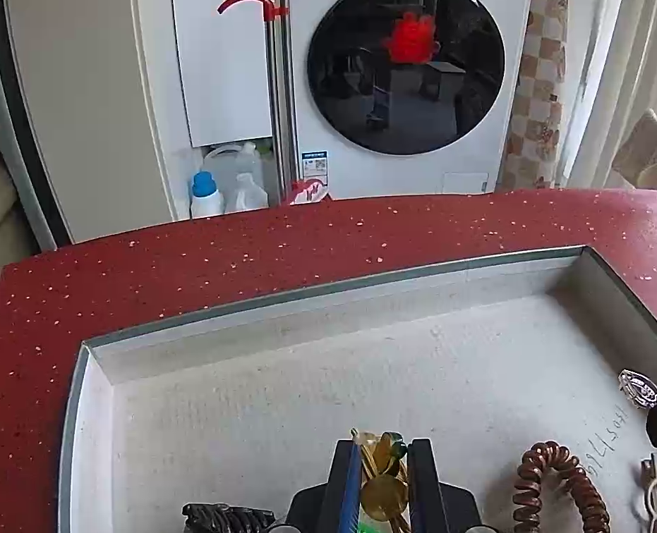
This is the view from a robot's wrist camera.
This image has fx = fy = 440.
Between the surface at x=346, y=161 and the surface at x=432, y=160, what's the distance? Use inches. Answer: 9.4 inches
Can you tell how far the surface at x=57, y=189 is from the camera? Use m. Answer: 0.787 meters
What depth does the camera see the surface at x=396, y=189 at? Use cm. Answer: 122.6 centimeters
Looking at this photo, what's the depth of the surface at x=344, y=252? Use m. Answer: 0.293 meters
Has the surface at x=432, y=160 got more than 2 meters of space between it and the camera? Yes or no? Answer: no
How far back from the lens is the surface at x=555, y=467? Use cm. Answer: 15.2 centimeters
